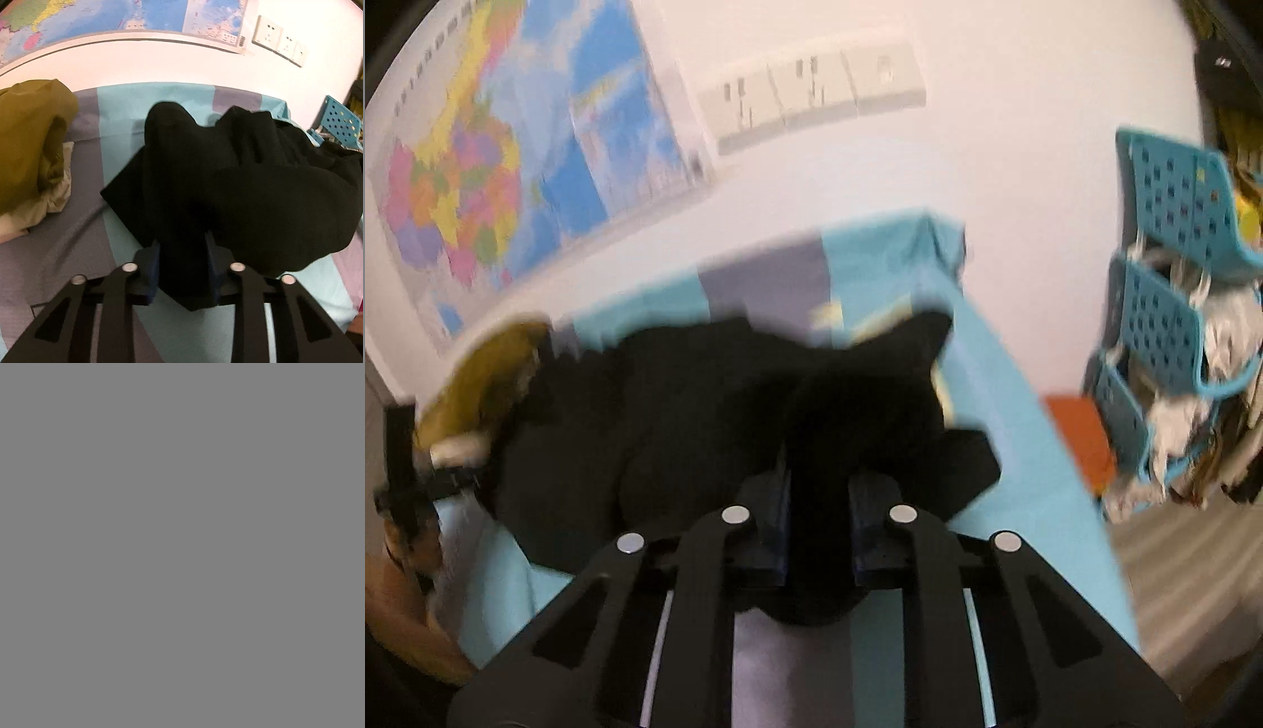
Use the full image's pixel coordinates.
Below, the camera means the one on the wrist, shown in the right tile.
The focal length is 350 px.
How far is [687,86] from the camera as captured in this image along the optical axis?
0.297 m

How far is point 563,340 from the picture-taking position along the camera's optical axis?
0.492m

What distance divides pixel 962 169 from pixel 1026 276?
19.8 centimetres

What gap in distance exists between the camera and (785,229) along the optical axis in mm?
419

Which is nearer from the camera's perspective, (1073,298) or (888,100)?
(888,100)

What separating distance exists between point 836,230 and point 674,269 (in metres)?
0.229

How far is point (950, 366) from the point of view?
23.2cm

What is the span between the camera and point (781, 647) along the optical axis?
0.393ft

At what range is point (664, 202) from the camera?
39.1 centimetres

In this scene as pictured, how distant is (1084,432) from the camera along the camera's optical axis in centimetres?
53.1

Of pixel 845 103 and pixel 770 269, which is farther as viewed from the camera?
pixel 770 269

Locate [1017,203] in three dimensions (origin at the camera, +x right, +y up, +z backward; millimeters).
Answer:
(281, 225, -388)

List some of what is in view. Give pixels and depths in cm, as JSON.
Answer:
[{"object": "bedsheet", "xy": [1009, 448], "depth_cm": 17.0}]

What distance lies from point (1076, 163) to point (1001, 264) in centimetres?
21.6

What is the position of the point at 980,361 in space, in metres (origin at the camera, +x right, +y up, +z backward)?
(0.118, 0.003, -0.230)

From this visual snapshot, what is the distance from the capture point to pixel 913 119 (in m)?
0.331

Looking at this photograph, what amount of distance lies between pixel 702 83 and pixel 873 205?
0.879 feet
